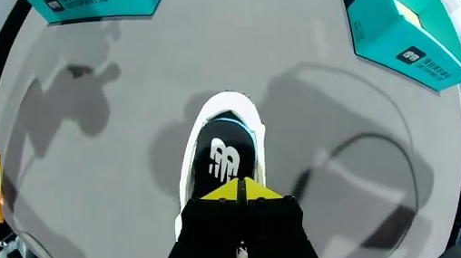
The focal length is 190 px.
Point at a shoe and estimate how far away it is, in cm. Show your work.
Position in the image: (224, 149)
Edges: (182, 163), (264, 172)
Size in the image = √((264 − 182)² + (172 − 163)²) = 82 px
Actual size ≈ 7.7 cm
Depth = focal length × actual size / size in the image = 190 × 7.7 / 82 = 17.8 cm
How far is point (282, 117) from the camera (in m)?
0.280
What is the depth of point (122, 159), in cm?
24.3
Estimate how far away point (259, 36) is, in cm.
30.8
